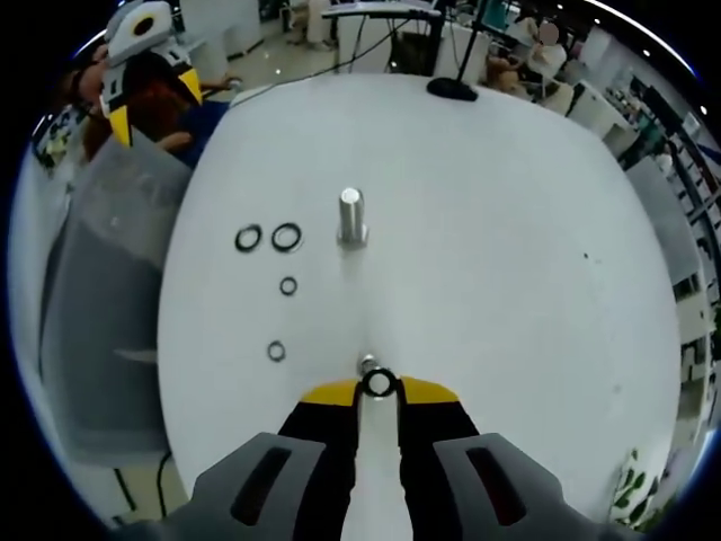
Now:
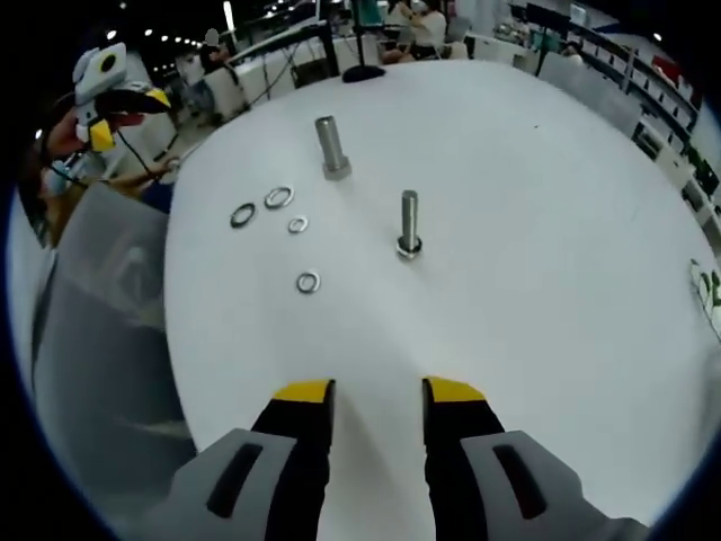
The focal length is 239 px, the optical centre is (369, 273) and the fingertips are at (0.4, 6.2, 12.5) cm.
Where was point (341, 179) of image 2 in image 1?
[352, 251]
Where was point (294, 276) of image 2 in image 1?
[268, 340]
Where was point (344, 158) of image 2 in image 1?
[361, 232]
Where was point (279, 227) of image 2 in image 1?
[274, 276]
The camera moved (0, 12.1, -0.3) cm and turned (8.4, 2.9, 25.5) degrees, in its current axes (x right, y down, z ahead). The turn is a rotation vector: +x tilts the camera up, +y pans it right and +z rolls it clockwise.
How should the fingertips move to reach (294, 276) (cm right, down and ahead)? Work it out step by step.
Match in image 1: (268, 340)
Lens distortion: too large to triangulate
Depth: about 18.5 cm
Right of the camera: about -6.0 cm
Down from the camera: about 0.3 cm
From the fingertips = (right, down, depth) - fingertips = (-6.0, 0.3, 18.5) - (0.4, 6.2, 12.5) = (-6.4, -5.9, 6.0) cm
Between the fingers? no
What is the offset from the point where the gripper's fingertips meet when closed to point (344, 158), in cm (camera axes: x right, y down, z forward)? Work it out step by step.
Match in image 1: (361, 232)
Lens distortion: too large to triangulate
Depth: about 22.2 cm
Right of the camera: about -2.6 cm
Down from the camera: about -11.7 cm
From the fingertips = (right, down, depth) - fingertips = (-2.6, -11.7, 22.2) - (0.4, 6.2, 12.5) = (-3.0, -17.9, 9.7) cm
Between the fingers? no
